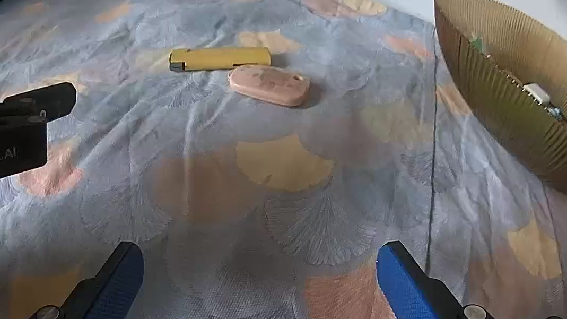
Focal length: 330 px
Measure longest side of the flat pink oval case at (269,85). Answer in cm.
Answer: About 5.9 centimeters.
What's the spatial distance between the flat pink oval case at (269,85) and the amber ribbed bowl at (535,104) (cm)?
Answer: 16.9 centimeters or so.
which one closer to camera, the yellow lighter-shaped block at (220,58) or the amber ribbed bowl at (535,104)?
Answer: The amber ribbed bowl is nearer.
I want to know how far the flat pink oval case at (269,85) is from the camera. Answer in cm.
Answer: Depth: 21.9 centimeters.
